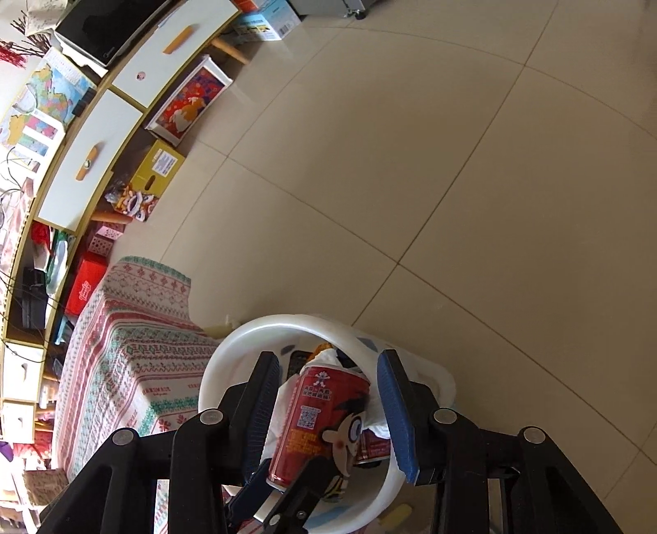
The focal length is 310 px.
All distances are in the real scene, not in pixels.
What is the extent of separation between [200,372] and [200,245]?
18.14 inches

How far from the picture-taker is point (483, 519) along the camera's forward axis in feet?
0.113

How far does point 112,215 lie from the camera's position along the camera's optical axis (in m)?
0.919

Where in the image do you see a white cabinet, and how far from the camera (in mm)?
[102, 136], 720 mm

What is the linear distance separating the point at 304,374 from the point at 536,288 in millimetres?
423

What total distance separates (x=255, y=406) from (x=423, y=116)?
671 millimetres

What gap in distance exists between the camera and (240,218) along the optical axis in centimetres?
71.8

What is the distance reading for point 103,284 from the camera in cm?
38.8

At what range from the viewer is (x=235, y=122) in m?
0.847

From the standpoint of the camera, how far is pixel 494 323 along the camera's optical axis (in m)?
0.439

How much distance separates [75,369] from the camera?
36.9cm

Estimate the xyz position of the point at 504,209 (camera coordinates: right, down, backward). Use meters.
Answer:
(0.308, -0.119, -0.471)

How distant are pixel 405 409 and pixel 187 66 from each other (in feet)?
3.976

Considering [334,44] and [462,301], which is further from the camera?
[334,44]

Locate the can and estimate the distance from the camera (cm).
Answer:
(324, 423), 17.3 cm

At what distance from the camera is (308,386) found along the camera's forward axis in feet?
0.615

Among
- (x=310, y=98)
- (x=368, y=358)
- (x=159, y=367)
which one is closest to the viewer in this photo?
(x=368, y=358)

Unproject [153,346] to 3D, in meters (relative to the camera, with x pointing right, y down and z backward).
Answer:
(-0.239, 0.096, -0.358)

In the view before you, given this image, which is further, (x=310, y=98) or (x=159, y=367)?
(x=310, y=98)
